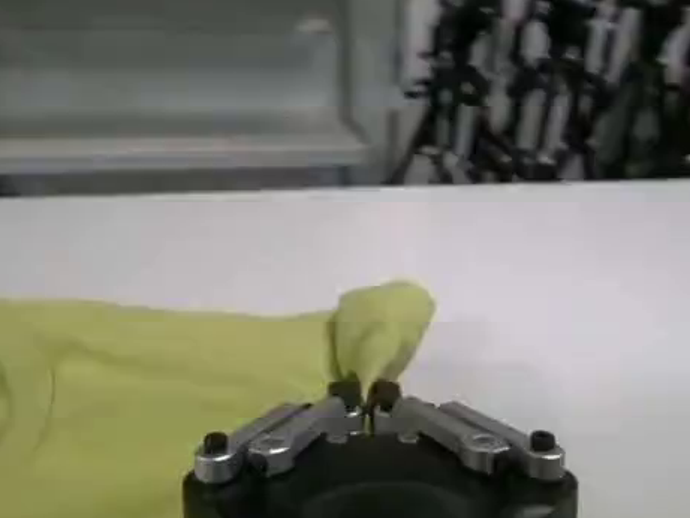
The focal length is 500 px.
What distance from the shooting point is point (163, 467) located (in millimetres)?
230

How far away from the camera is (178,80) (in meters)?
1.292

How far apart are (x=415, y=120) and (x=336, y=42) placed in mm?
303

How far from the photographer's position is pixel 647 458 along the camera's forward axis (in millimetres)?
249

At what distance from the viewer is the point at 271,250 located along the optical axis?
453 mm

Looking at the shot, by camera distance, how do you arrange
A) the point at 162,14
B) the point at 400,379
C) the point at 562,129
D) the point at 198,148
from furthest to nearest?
the point at 562,129 > the point at 162,14 > the point at 198,148 > the point at 400,379

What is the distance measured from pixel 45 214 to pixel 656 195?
2.373 feet

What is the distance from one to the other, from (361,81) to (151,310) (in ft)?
3.061

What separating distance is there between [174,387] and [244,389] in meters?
0.044

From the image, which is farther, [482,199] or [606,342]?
[482,199]

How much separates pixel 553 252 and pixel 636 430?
0.761 feet

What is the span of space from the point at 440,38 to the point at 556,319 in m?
1.055

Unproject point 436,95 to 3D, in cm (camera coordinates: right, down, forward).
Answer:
(23.1, -41.6, 126.7)

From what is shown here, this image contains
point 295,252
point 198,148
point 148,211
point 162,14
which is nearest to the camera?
point 295,252

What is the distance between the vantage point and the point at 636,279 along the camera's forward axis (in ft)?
1.405

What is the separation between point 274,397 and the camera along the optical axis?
25.9 cm

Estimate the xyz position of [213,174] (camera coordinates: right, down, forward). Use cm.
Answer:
(-36.8, -23.4, 137.1)

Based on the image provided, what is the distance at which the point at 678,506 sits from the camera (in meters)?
0.224

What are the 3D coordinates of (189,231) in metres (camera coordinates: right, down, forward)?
(-0.154, -0.027, 0.483)

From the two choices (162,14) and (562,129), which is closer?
(162,14)

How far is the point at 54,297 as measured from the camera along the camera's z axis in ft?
1.192

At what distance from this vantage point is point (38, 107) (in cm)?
123.7

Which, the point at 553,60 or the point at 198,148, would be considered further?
the point at 553,60
